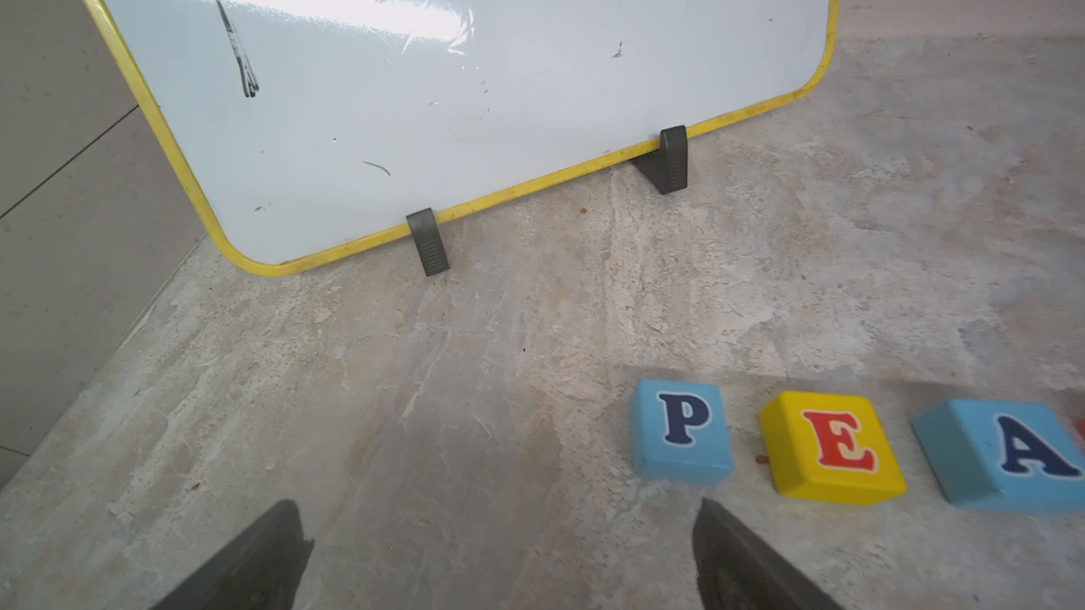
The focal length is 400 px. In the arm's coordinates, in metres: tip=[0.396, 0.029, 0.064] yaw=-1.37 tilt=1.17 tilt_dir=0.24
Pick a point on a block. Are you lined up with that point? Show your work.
Block: pixel (829, 452)
Spot straight below the gripper: (514, 551)
Gap right in the picture ≈ 0.103 m
Gap up in the picture ≈ 0.022 m
Picture right, in the arm's axes = (cos(yaw), sin(yaw)) = (cos(-1.37), sin(-1.37)) = (0.199, -0.980)
Picture up, in the arm's axes = (-sin(yaw), cos(yaw)) = (0.980, 0.199)
Move = gap right × picture right + gap up × picture up = 0.103 × (0.199, -0.980) + 0.022 × (0.980, 0.199) = (0.042, -0.097) m
Goal = tip + move = (0.396, 0.029) + (0.042, -0.097) = (0.438, -0.068) m
Length of the move = √(0.042² + (-0.097)²) = 0.106 m
Lined up (within 0.02 m)? 0.106 ≥ 0.02, so no
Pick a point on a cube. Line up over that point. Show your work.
Cube: pixel (681, 444)
Spot straight below the gripper: (514, 551)
Gap right in the picture ≈ 0.058 m
Gap up in the picture ≈ 0.026 m
Picture right, in the arm's axes = (cos(yaw), sin(yaw)) = (cos(-1.37), sin(-1.37)) = (0.199, -0.980)
Picture up, in the arm's axes = (-sin(yaw), cos(yaw)) = (0.980, 0.199)
Move = gap right × picture right + gap up × picture up = 0.058 × (0.199, -0.980) + 0.026 × (0.980, 0.199) = (0.037, -0.052) m
Goal = tip + move = (0.396, 0.029) + (0.037, -0.052) = (0.433, -0.023) m
Length of the move = √(0.037² + (-0.052)²) = 0.064 m
Lined up to begin with (within 0.02 m)? 0.064 ≥ 0.02, so no
